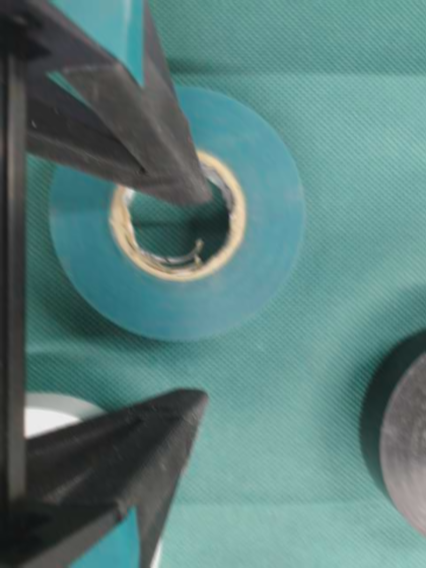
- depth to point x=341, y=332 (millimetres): 174
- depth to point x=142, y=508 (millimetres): 105
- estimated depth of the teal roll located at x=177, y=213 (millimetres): 166
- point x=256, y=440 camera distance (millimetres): 175
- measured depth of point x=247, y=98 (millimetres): 169
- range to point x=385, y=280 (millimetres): 174
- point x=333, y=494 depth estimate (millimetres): 176
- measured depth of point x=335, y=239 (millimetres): 173
